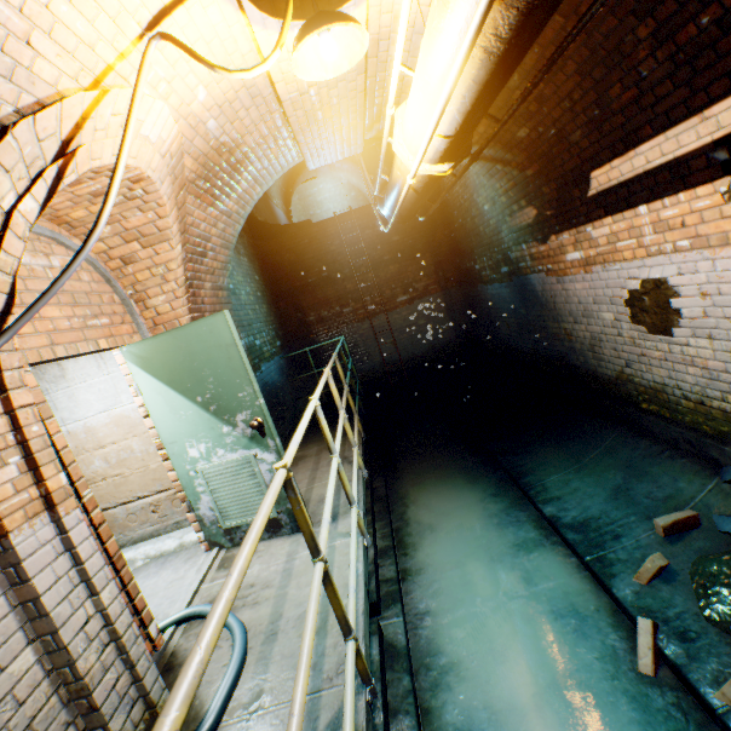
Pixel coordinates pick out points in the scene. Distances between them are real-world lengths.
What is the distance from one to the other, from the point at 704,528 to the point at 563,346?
118 inches

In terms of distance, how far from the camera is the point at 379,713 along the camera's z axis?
252 centimetres

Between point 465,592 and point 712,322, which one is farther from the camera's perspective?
point 465,592

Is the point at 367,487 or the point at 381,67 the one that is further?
the point at 367,487

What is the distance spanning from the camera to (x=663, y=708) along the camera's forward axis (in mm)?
2283

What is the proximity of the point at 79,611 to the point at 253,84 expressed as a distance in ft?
12.7

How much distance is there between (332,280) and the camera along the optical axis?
10008mm

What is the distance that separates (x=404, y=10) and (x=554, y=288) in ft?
13.9

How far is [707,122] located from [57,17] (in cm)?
369

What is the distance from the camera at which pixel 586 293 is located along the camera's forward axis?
4558 millimetres

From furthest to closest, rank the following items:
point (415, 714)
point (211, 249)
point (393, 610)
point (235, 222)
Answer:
point (235, 222), point (211, 249), point (393, 610), point (415, 714)

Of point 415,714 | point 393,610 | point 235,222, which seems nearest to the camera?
point 415,714

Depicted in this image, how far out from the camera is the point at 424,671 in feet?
9.85

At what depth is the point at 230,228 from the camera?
5040 mm

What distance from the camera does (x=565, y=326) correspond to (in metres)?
5.32

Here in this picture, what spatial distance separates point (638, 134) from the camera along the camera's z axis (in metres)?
2.93

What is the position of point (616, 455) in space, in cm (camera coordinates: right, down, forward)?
(277, 99, 423)

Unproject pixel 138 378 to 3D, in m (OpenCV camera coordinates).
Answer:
(-2.04, 0.11, 3.51)

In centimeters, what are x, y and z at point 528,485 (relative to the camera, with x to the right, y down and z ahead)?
(194, 143, 459)

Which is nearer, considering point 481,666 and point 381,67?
point 481,666

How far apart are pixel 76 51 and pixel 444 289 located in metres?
8.76

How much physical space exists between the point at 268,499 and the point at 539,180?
459 centimetres

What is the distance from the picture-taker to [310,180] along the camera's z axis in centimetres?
2118
